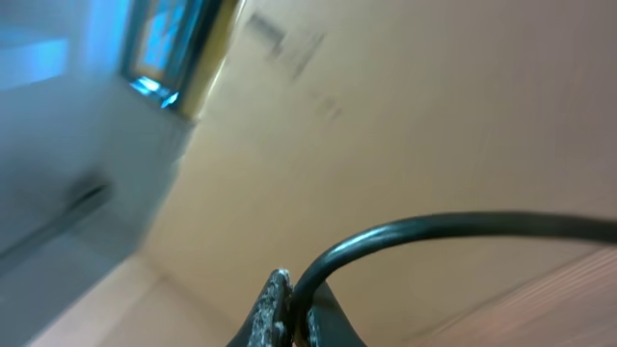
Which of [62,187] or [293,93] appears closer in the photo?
[293,93]

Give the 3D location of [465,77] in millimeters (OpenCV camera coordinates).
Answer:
(249, -147, 486)

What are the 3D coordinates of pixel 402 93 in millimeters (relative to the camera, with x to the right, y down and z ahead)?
(163, -133, 527)

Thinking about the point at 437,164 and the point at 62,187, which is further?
the point at 62,187

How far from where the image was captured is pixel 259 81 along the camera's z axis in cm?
60.4

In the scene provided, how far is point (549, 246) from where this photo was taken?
0.573m

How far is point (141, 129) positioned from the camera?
9.575 ft

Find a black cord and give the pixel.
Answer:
[434, 229]

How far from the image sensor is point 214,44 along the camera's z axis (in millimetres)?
2244

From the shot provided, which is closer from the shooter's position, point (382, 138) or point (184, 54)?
point (382, 138)

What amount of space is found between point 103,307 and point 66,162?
9.157 feet

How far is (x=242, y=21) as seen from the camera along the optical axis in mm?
559

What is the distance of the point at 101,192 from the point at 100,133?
79.7cm

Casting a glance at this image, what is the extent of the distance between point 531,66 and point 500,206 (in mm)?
248

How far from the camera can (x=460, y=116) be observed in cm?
51.4

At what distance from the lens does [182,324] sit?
43.55 inches

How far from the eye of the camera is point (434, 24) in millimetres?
466

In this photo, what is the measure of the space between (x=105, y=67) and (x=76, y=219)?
1.949 meters
